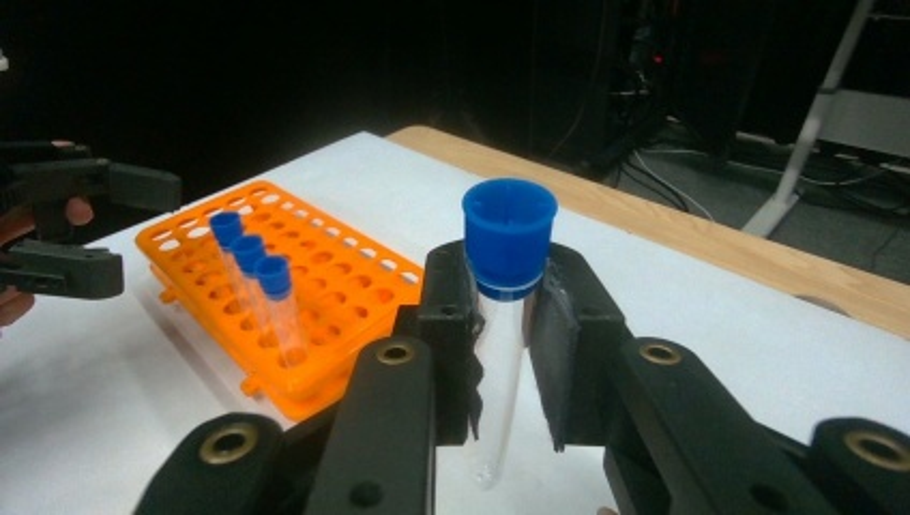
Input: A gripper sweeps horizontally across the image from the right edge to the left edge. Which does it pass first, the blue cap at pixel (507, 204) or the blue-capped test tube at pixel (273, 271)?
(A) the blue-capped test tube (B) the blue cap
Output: B
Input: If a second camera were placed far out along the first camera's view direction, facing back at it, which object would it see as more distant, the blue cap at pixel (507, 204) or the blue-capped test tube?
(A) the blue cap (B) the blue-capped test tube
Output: A
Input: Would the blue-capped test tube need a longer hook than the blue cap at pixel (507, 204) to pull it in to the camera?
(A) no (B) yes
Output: B
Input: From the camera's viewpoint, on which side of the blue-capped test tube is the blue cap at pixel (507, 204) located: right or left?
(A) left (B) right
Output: B
